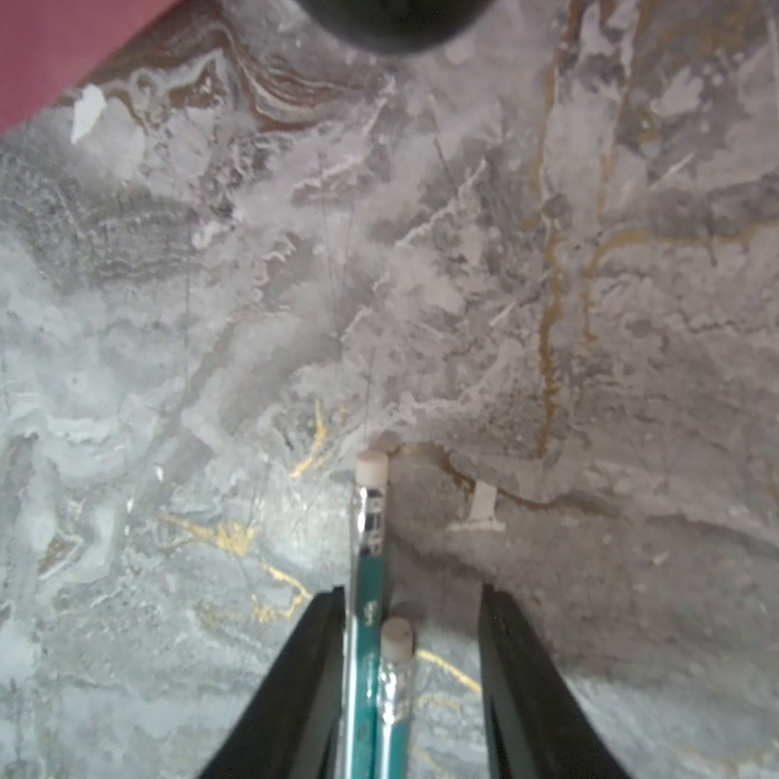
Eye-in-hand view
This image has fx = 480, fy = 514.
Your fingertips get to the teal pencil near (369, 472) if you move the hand 11 mm to the left, 19 mm up and 17 mm forward.
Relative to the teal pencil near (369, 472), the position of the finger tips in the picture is lower.
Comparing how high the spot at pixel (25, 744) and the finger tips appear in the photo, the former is lower.
